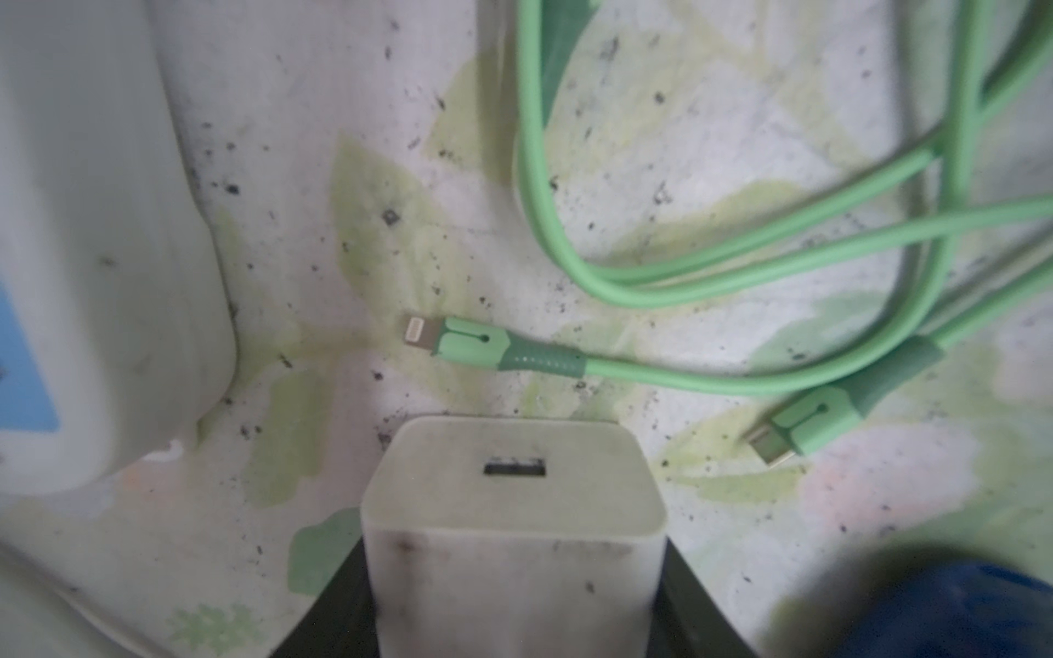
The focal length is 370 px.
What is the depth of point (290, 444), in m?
0.096
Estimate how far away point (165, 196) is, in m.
0.068
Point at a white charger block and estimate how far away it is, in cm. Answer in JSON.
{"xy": [513, 515], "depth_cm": 6.3}
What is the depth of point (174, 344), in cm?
7.2
